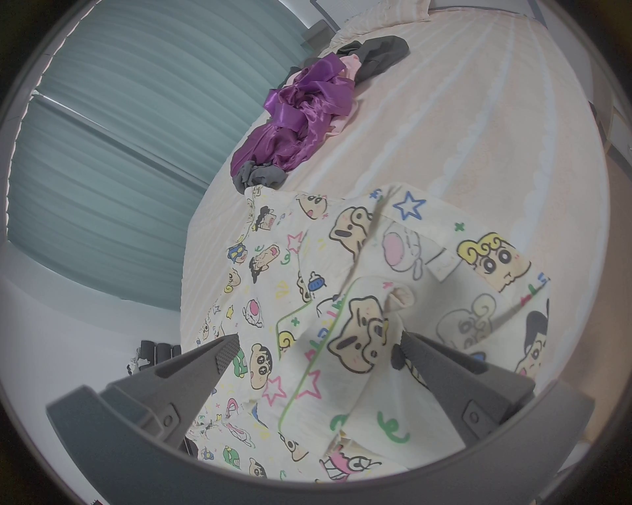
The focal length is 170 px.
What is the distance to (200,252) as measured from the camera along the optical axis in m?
0.543

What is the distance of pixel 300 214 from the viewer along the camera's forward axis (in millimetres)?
196

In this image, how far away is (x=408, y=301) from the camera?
109 millimetres

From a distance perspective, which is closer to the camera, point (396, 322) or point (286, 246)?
point (396, 322)

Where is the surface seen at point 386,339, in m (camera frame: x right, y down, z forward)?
(0.048, 0.059, 0.103)

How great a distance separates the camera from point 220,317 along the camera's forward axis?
10.73 inches

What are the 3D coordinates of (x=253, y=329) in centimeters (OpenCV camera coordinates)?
(-8.2, 10.2, 20.6)

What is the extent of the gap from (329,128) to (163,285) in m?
2.217

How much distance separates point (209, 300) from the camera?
0.346 m

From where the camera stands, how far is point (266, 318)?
0.632 feet

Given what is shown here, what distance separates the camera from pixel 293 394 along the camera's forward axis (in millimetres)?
97

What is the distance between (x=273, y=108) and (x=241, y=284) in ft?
1.092

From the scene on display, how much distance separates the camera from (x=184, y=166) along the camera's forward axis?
3.496 ft

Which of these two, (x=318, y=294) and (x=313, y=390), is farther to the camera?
(x=318, y=294)

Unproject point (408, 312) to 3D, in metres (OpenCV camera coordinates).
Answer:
(0.066, 0.042, 0.108)

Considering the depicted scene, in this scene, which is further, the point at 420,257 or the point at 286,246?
the point at 286,246

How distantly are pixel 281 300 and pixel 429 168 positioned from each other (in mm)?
205

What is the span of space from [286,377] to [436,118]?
0.978 ft

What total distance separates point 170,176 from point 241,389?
1618 mm

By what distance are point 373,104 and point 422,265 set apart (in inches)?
10.79

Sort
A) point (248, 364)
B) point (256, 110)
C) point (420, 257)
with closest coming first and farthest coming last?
1. point (420, 257)
2. point (248, 364)
3. point (256, 110)

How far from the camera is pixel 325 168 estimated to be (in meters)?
0.230

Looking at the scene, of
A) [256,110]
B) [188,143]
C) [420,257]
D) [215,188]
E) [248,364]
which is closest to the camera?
[420,257]
